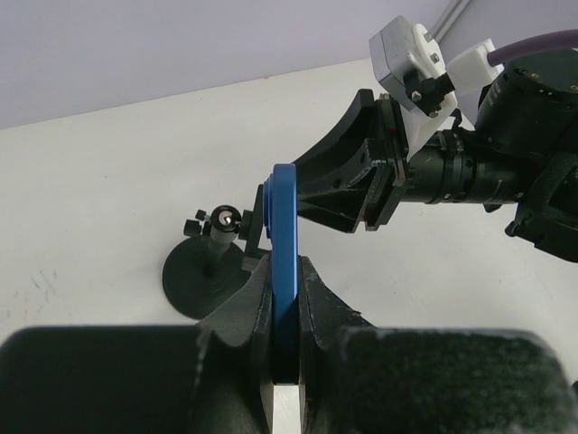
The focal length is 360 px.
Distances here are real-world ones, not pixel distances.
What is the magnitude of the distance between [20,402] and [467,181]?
0.952 ft

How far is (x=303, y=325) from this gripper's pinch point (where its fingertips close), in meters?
0.072

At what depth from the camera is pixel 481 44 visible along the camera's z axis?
0.174m

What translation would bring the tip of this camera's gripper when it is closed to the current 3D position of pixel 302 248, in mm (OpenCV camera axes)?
(17, 20, 367)

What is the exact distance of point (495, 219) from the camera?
66.1cm

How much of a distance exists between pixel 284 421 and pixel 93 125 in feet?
1.552

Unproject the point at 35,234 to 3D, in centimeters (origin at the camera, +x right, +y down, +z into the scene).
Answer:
(-30.7, 1.4, 42.0)

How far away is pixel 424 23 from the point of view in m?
0.765

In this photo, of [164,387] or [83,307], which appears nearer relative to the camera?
[164,387]

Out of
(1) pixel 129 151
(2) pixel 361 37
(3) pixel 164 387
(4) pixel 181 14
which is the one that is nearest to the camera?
(3) pixel 164 387

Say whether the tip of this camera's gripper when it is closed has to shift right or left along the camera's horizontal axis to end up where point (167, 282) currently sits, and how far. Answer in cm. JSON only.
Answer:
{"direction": "left", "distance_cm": 14.9}

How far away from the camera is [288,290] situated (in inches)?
4.05

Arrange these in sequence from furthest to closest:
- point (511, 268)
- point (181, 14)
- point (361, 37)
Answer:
point (361, 37)
point (511, 268)
point (181, 14)

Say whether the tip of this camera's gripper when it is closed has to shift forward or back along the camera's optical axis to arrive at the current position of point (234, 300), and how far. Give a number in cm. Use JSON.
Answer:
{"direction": "back", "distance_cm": 5.4}

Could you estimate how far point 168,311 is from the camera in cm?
42.6

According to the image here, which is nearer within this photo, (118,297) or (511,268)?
(118,297)

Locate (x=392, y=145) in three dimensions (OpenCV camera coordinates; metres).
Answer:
(0.069, -0.053, 0.241)

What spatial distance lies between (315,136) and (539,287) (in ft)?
1.559

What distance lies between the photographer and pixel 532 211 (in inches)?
10.10

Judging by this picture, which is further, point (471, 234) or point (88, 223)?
point (471, 234)

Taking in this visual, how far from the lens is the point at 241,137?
0.574m

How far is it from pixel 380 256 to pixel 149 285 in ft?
1.098

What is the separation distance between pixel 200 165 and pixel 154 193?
80mm

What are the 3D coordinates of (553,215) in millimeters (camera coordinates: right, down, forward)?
(187, -5, 251)

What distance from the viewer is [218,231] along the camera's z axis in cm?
30.3

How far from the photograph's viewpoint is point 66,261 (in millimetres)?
417

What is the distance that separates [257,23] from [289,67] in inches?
5.31
